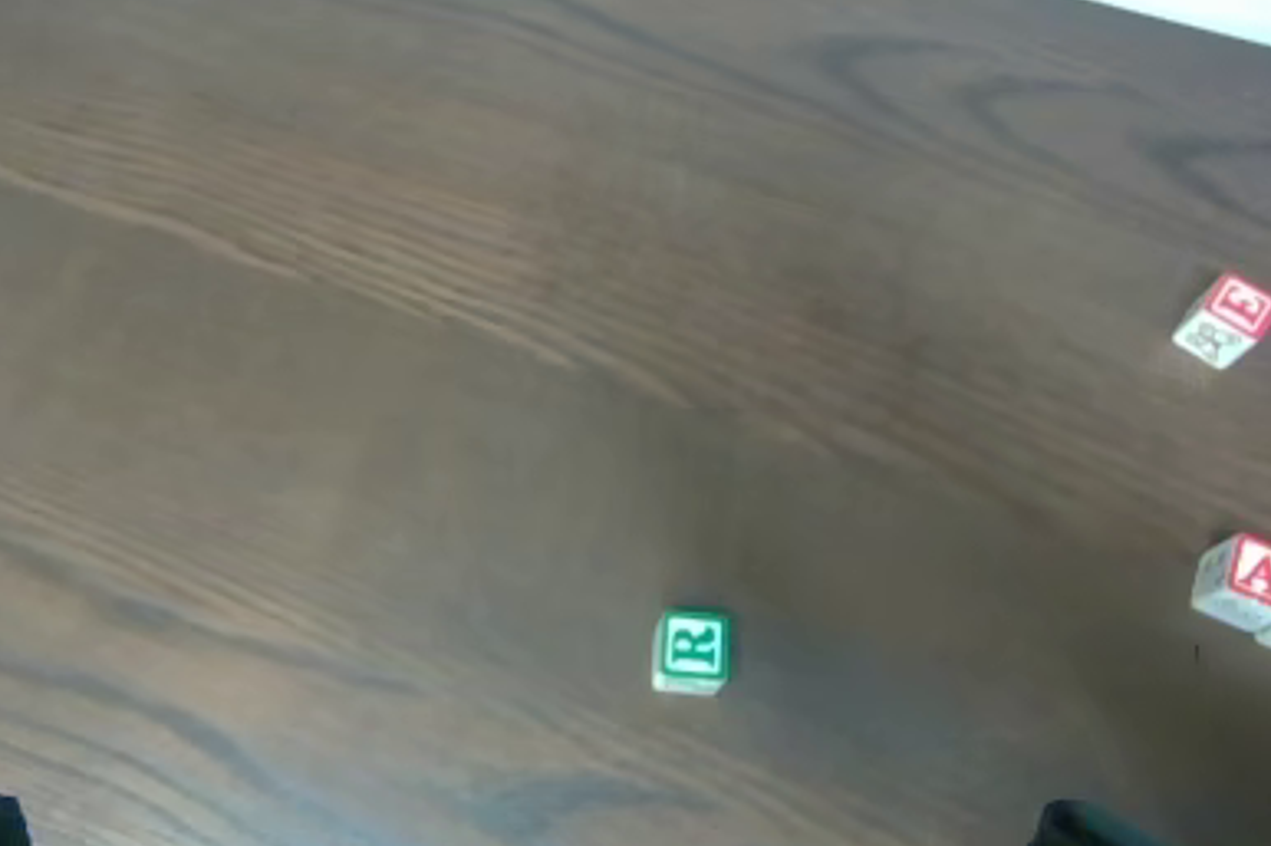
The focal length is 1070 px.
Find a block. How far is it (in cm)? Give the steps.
Position in the image: (1236, 311)
Endpoints: (1203, 360), (1250, 285)
Span in pixels = √((1250 − 1203)² + (360 − 285)²) = 89 px
Real span ≈ 4.1 cm
Distance from the camera = focal length × real span ÷ span in pixels = 1070 × 4.1 ÷ 89 = 49.3 cm
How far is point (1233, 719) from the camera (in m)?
0.478
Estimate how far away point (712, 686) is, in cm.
47.1
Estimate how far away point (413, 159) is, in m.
0.609
